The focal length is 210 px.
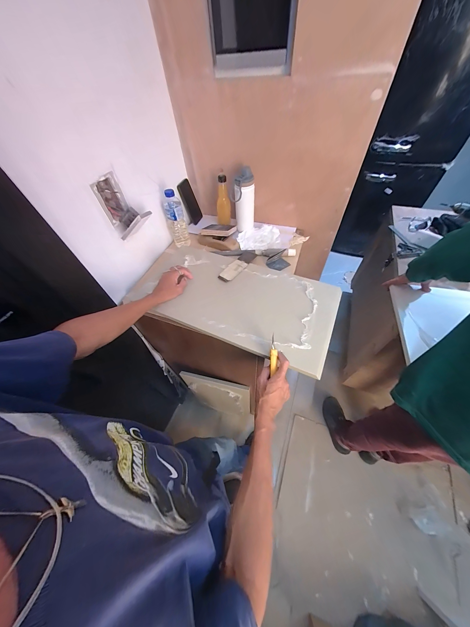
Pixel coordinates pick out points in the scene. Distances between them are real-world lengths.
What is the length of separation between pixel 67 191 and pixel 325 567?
1.71 meters

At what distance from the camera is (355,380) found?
48.53 inches

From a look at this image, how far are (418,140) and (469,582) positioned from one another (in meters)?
2.49

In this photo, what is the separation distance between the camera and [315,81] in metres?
0.58

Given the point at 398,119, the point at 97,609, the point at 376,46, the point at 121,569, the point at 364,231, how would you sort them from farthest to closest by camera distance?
1. the point at 364,231
2. the point at 398,119
3. the point at 376,46
4. the point at 121,569
5. the point at 97,609

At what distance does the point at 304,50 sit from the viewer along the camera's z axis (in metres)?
0.55

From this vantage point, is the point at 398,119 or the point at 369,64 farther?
the point at 398,119

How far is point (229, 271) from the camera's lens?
2.363 feet

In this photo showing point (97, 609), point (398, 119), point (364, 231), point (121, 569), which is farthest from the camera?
point (364, 231)

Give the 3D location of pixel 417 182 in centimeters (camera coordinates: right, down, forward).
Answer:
(145.7, -104.7, 164.5)

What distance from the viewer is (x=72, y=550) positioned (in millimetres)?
141

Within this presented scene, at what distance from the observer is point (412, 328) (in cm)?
75.8

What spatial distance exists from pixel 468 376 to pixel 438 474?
3.226 ft

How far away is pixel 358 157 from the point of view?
639mm

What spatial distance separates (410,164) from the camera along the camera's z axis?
5.293 ft

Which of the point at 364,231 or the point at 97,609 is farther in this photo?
the point at 364,231

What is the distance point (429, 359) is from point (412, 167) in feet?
6.02

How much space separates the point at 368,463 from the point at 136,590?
1.43 metres

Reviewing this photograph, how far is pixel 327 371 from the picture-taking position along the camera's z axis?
4.775 feet

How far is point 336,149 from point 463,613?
70.55 inches

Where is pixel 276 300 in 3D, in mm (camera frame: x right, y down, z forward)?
(125, -41, 626)

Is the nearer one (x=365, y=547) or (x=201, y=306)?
(x=201, y=306)

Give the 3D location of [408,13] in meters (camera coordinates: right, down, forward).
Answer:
(0.368, -0.636, 0.438)
